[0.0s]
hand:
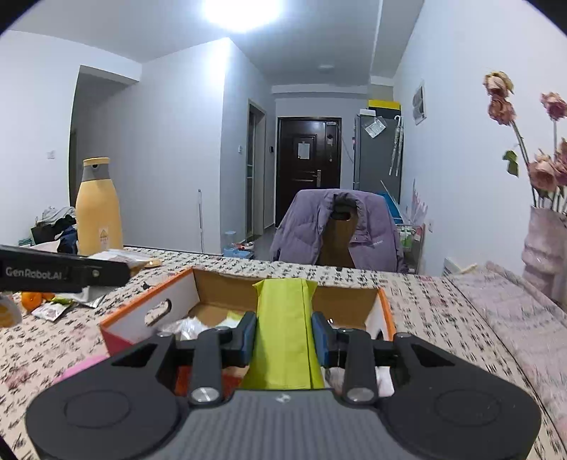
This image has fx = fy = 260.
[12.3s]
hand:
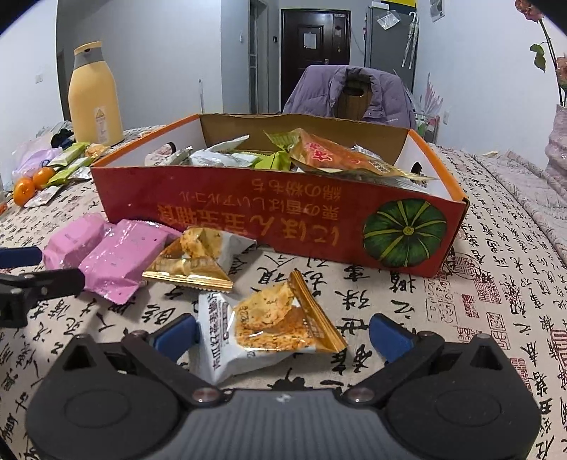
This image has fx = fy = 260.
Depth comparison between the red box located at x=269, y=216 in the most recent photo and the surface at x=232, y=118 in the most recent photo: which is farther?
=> surface at x=232, y=118 in the most recent photo
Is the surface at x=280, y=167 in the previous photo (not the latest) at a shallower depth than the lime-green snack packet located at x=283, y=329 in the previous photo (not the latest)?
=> no
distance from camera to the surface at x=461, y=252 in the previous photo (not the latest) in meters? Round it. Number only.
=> 1.2
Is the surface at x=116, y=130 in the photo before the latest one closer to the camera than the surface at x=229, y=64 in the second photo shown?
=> no
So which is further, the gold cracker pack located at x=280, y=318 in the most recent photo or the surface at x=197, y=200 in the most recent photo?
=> surface at x=197, y=200 in the most recent photo
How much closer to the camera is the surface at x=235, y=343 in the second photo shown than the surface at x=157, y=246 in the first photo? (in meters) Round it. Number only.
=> 3.0
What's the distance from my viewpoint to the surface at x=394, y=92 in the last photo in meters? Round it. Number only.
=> 0.9
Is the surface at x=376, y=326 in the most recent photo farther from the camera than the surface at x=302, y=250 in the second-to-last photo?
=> no
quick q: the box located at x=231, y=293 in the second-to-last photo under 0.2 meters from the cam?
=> no
